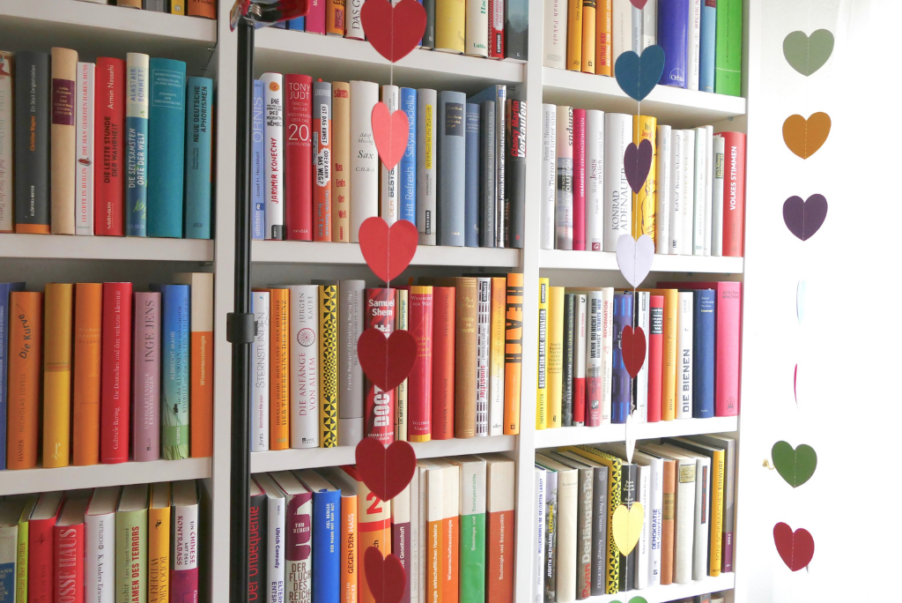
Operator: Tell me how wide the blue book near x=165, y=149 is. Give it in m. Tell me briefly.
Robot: For the blue book near x=165, y=149, the width is 0.04 m.
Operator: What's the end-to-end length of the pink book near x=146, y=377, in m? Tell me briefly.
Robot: In real life, the pink book near x=146, y=377 is about 0.20 m long.
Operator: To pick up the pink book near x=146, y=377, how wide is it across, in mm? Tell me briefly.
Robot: The breadth of the pink book near x=146, y=377 is about 33 mm.
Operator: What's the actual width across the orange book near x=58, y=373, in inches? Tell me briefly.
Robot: A grasp on the orange book near x=58, y=373 requires a jaw opening of about 1 in.
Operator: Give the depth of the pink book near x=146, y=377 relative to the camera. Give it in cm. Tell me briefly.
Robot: From the viewpoint of this photo, the pink book near x=146, y=377 is 101 cm away.
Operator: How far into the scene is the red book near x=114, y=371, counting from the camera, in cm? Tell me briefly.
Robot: Looking through the camera, the red book near x=114, y=371 is about 100 cm away.
